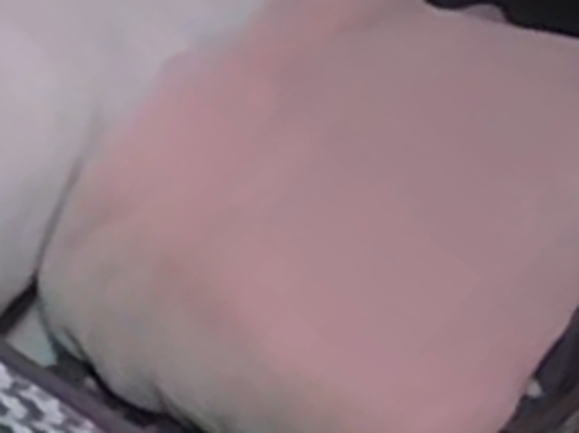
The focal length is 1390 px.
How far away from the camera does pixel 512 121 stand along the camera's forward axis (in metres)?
0.50

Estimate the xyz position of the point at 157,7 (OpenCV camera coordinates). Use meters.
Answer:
(-0.050, -0.080, 0.537)

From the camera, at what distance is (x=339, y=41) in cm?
51.6

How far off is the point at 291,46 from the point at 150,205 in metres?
0.08

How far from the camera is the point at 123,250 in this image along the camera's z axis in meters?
0.50

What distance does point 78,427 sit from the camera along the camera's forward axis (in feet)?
1.46

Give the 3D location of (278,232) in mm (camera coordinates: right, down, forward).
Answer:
(-4, 5, 479)

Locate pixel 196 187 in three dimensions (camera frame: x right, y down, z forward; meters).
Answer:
(-0.033, -0.010, 0.491)

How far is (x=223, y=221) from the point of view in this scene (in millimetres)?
481

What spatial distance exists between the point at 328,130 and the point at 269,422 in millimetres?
106

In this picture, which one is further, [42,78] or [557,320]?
[42,78]

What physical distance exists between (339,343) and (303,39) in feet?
0.40

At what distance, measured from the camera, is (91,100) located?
20.27 inches

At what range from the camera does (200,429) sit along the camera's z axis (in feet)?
1.61

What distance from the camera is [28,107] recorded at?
507mm

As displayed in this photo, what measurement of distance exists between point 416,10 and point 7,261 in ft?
0.62

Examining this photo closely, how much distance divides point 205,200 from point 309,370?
0.241ft

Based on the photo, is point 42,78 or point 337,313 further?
point 42,78

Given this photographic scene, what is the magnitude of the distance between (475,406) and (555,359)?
0.132ft

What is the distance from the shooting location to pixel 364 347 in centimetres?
45.8

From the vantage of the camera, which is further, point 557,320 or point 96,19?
point 96,19
